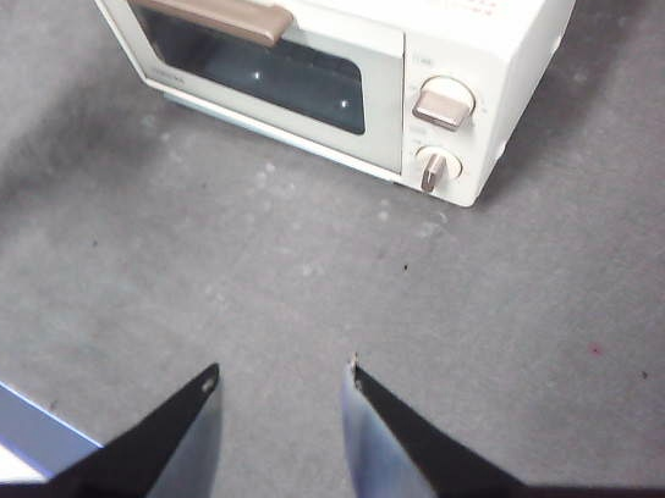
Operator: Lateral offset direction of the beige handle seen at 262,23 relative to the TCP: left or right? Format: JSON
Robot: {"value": "left"}
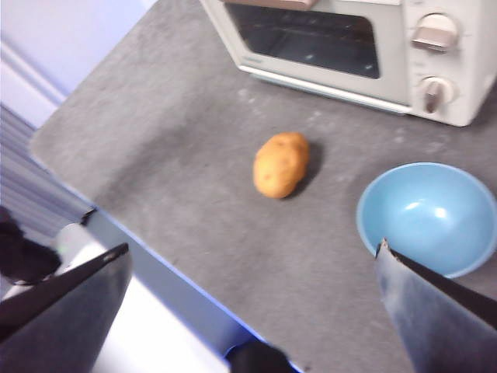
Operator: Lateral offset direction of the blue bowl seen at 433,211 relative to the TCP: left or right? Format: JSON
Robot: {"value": "right"}
